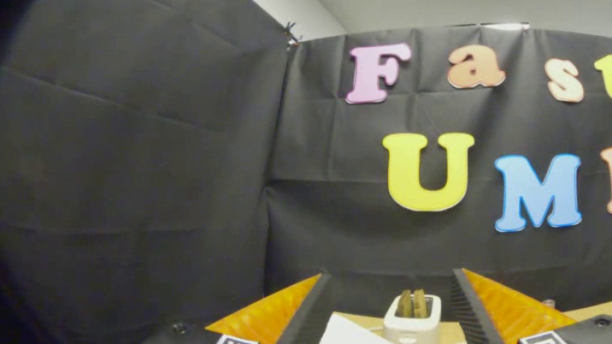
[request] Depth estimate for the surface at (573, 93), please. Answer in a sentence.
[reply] Measured from the camera, the surface at (573, 93) is 635 millimetres away.
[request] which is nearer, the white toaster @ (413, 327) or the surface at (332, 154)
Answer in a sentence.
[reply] Of the white toaster @ (413, 327) and the surface at (332, 154), the camera is closer to the white toaster @ (413, 327).
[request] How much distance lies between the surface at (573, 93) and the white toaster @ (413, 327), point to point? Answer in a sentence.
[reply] The actual distance between the surface at (573, 93) and the white toaster @ (413, 327) is close to 1119 millimetres.
